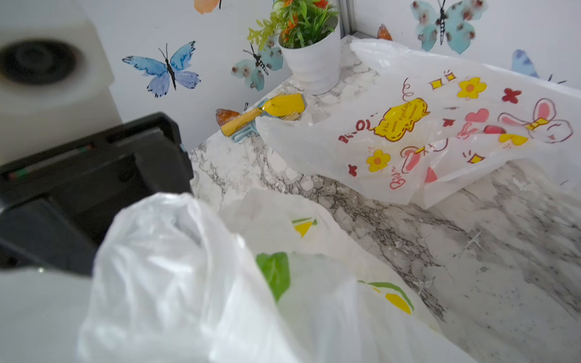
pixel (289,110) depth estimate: 0.514 metres.
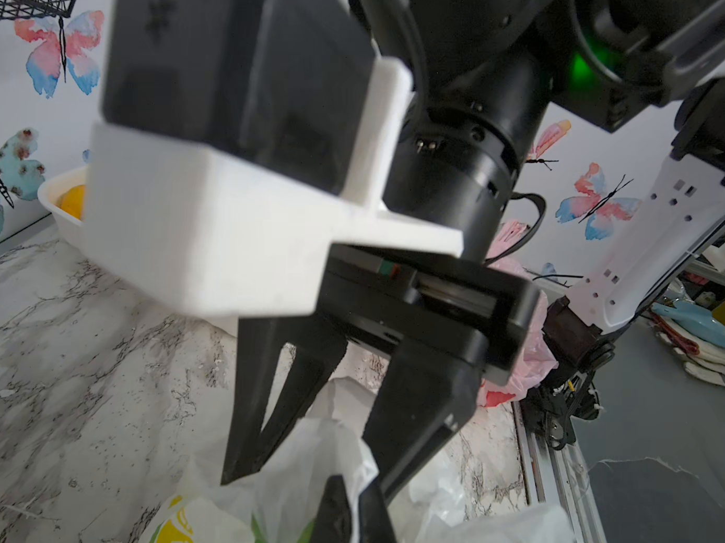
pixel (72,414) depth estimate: 0.323 metres.
